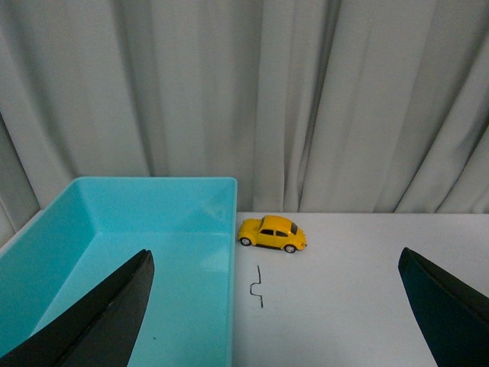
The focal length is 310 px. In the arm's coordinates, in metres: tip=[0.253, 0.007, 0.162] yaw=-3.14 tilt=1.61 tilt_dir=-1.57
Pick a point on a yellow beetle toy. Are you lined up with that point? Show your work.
Yellow beetle toy: at (272, 233)
Going straight down, the gripper lands: below the image
Gap right in the image ≈ 0.038 m
Gap up in the image ≈ 0.293 m
Image right, in the arm's axes = (cos(yaw), sin(yaw)) = (cos(-3.14), sin(-3.14)) = (-1.000, -0.002)
Image up, in the arm's axes = (-sin(yaw), cos(yaw)) = (0.002, -1.000)
Move = gap right × image right + gap up × image up = 0.038 × (-1.000, -0.002) + 0.293 × (0.002, -1.000) = (-0.037, -0.293) m
Target = tip + move = (0.253, 0.007) + (-0.037, -0.293) = (0.216, -0.286) m
Distance to move = √((-0.037)² + (-0.293)²) = 0.295 m
Lined up (within 0.02 m)? 0.295 ≥ 0.02, so no
